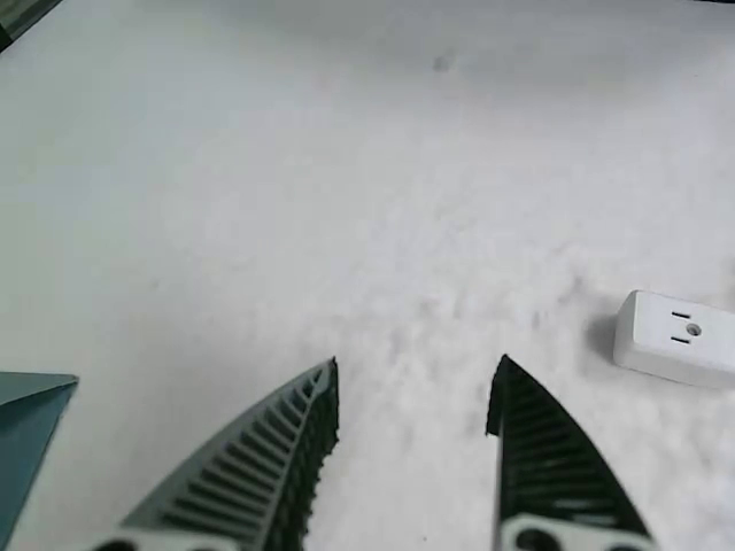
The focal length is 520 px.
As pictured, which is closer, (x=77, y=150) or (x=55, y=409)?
(x=55, y=409)

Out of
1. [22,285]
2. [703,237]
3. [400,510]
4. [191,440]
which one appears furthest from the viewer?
[22,285]

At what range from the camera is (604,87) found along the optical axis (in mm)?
327

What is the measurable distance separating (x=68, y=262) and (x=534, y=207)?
0.258 meters

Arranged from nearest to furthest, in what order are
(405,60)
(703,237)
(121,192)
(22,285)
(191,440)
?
(191,440) → (703,237) → (22,285) → (121,192) → (405,60)

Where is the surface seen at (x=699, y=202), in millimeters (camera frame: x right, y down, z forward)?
(173, -38, 271)

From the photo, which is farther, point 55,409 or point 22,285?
point 22,285

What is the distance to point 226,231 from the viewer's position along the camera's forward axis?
291 millimetres

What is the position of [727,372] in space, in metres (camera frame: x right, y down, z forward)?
(0.140, 0.037, 0.201)

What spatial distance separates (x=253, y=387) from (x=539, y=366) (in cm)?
12.8

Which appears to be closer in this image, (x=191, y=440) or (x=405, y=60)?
(x=191, y=440)

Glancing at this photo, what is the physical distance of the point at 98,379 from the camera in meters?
0.247

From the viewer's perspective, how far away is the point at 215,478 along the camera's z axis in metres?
0.088

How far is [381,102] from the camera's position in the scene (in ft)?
1.118

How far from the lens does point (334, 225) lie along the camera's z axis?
0.938 feet

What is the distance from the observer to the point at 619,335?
8.85 inches

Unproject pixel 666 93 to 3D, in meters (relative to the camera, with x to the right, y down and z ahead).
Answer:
(0.183, -0.112, 0.319)

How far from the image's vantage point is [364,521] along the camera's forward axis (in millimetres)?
201

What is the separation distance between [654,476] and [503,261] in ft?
0.370

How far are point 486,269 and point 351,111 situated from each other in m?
0.147

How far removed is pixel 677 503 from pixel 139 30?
47.3 cm

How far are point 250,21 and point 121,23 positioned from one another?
0.113 m

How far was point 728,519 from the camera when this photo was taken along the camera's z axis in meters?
0.189
